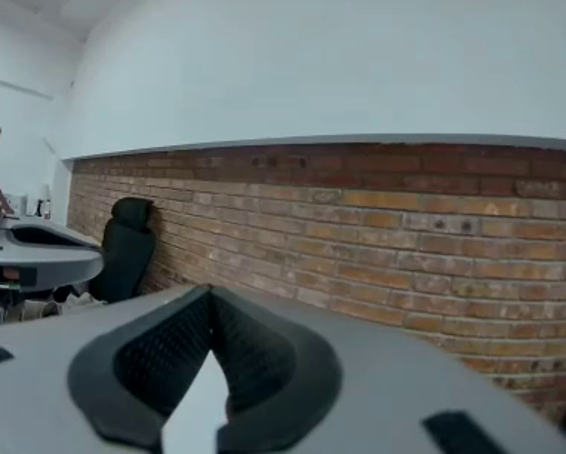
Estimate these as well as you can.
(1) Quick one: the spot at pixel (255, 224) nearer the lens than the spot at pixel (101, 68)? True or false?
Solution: true
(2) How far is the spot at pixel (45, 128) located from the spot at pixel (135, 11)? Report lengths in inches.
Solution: 57.8 in
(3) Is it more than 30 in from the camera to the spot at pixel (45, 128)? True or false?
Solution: true
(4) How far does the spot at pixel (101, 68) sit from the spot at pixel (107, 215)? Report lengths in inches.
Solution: 47.6 in
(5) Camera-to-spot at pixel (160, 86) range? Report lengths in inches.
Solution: 32.7 in
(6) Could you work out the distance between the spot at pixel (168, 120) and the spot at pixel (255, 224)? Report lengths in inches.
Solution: 23.7 in
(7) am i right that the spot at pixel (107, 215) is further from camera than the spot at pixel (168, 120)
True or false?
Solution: true
